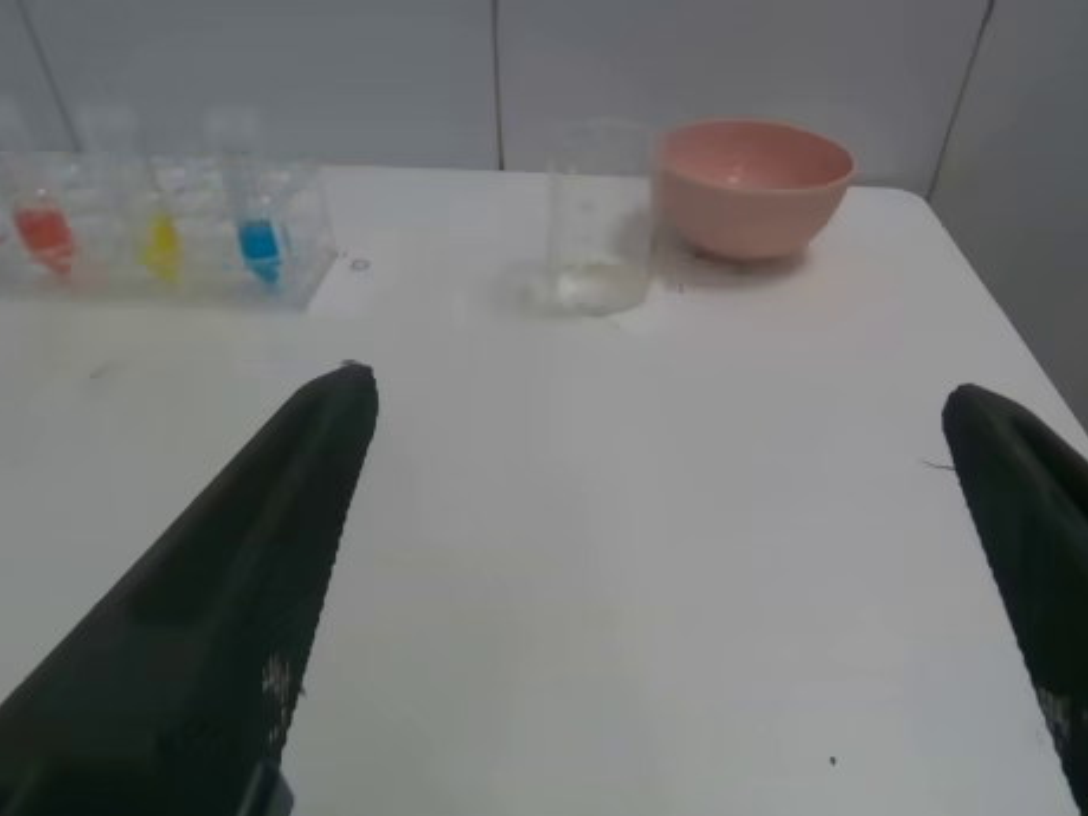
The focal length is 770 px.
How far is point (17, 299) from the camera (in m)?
0.525
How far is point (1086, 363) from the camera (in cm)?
84.2
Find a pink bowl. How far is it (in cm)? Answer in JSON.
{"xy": [729, 157], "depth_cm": 62.3}
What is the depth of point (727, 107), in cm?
66.9
